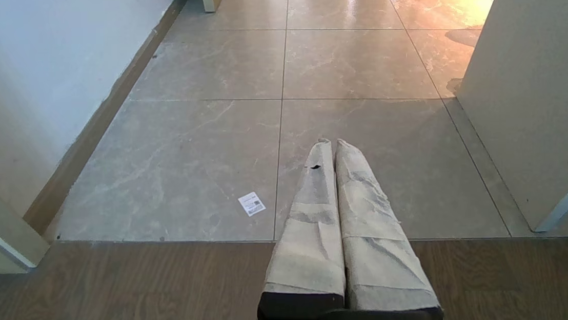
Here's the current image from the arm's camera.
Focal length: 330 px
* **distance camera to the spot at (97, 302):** 76 centimeters
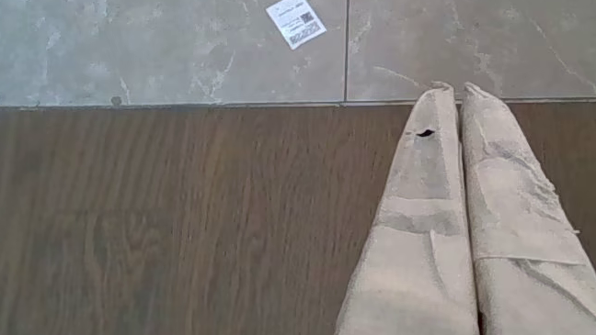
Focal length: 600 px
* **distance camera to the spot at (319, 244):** 70 centimeters
